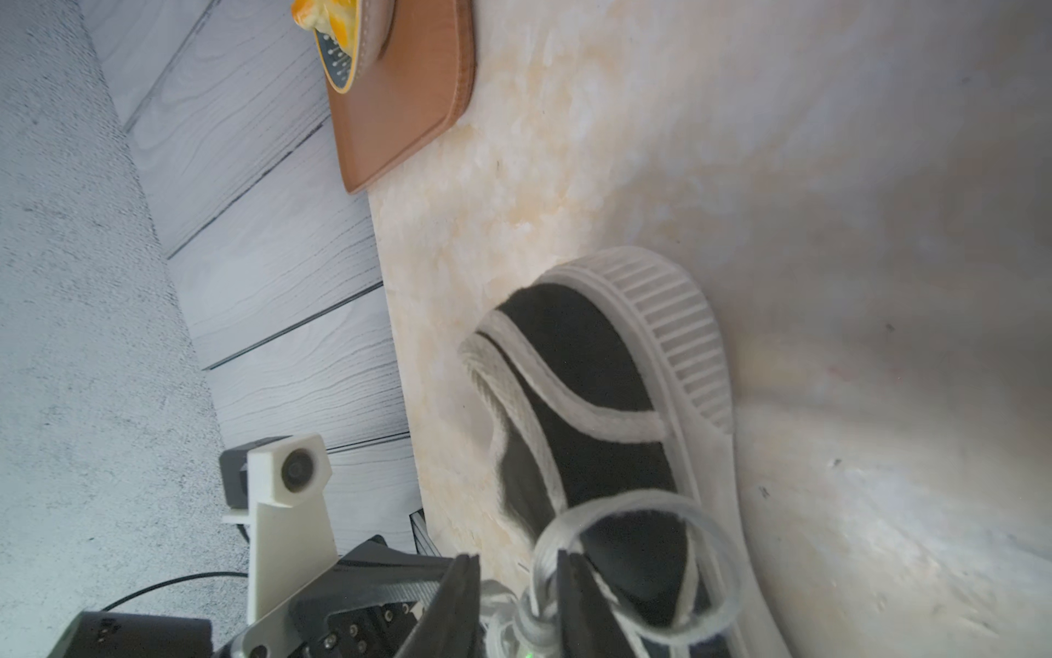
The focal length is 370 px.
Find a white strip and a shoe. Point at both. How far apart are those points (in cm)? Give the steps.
White strip: at (615, 426), depth ≈ 10.1 cm
Shoe: at (608, 321), depth ≈ 10.8 cm
Difference in the image plane ≈ 2.7 cm
Depth difference = 10.8 - 10.1 = 0.7 cm
Distance = √(difference in the image plane² + depth difference²) = √(2.7² + 0.7²) = 2.8 cm
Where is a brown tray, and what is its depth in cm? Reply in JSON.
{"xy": [400, 106], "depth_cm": 31.0}
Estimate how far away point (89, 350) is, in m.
0.502
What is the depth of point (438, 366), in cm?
37.3
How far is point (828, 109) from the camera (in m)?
0.095
